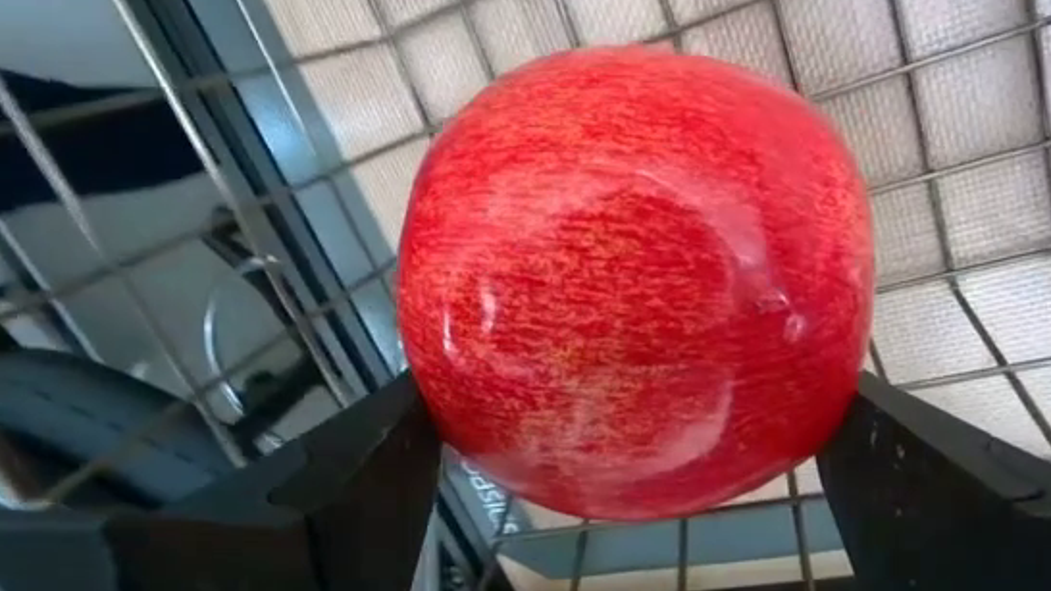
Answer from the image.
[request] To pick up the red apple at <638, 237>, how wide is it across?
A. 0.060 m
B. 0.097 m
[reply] A
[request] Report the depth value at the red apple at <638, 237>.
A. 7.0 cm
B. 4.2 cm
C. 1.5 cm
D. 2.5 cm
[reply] A
